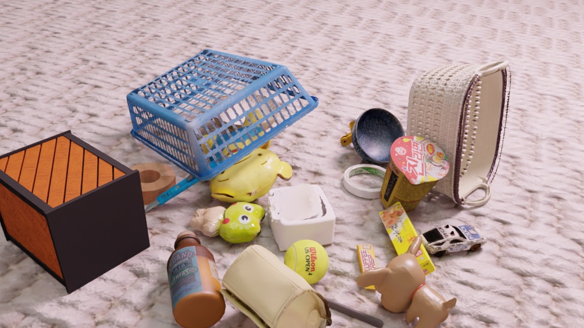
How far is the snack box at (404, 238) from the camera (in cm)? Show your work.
Opposite edges: (392, 205), (426, 275)
True size ≈ 12.2 cm
Size in the image = √((426 - 392)² + (275 - 205)²) = 78 px
Focal length ≈ 540 px
Depth = focal length · true size / size in the image = 540 · 12.2 / 78 = 84.5 cm
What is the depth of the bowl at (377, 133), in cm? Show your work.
Opposite edges: (389, 112), (362, 158)
True size ≈ 10.7 cm
Size in the image = √((389 - 362)² + (158 - 112)²) = 53 px
Depth = focal length · true size / size in the image = 540 · 10.7 / 53 = 109.0 cm
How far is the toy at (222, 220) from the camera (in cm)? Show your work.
Opposite edges: (189, 223), (260, 223)
True size ≈ 11.4 cm
Size in the image = 260 - 189 = 71 px
Depth = focal length · true size / size in the image = 540 · 11.4 / 71 = 86.7 cm
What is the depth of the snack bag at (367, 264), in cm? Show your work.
Opposite edges: (364, 244), (373, 290)
True size ≈ 7.1 cm
Size in the image = √((373 - 364)² + (290 - 244)²) = 47 px
Depth = focal length · true size / size in the image = 540 · 7.1 / 47 = 81.6 cm
